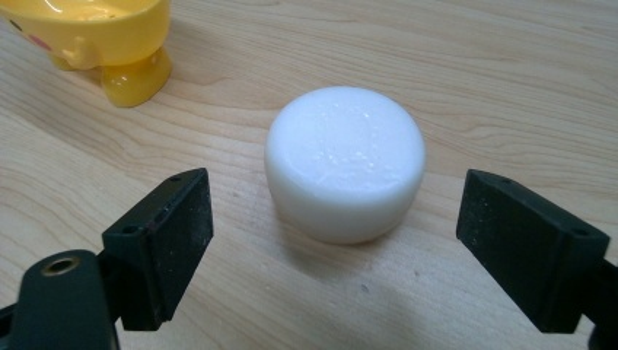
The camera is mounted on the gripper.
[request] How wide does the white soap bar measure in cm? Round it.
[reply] 6 centimeters
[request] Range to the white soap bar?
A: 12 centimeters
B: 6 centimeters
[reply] A
